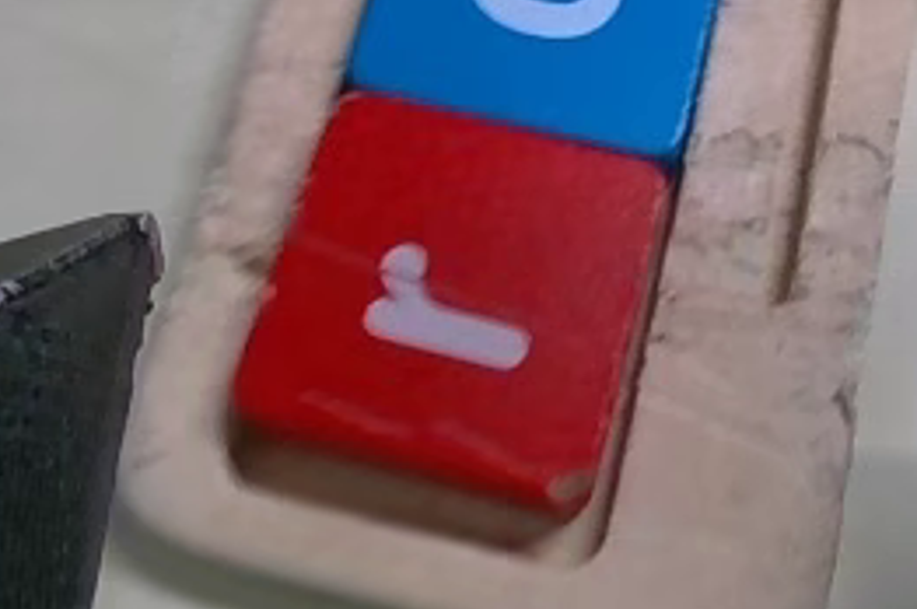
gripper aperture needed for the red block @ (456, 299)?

about 3.4 centimeters

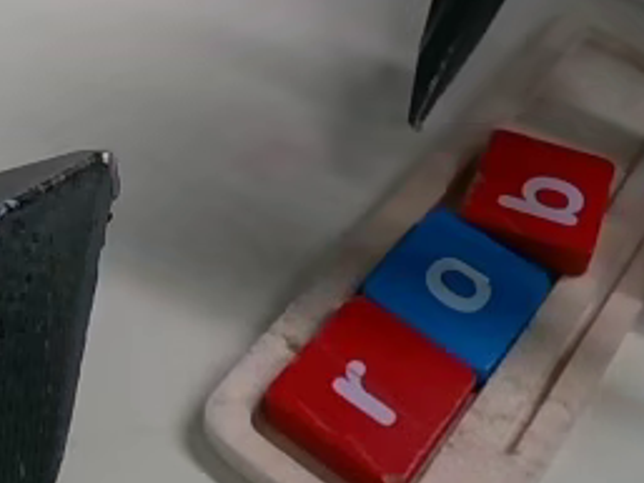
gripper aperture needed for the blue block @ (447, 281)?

about 3.4 centimeters

